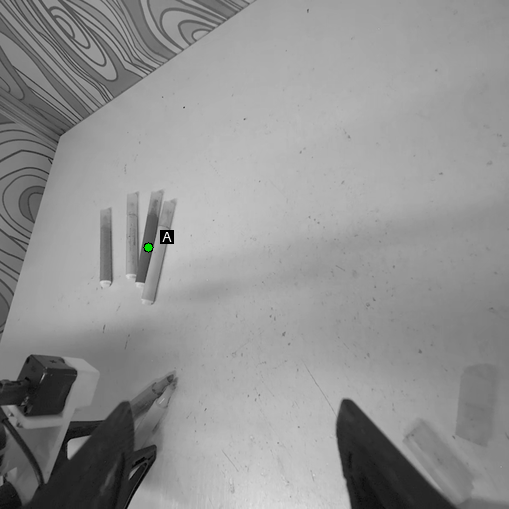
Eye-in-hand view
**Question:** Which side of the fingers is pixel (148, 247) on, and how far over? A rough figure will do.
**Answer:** left: 0.11 m

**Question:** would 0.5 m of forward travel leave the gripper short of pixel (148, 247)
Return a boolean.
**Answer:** false

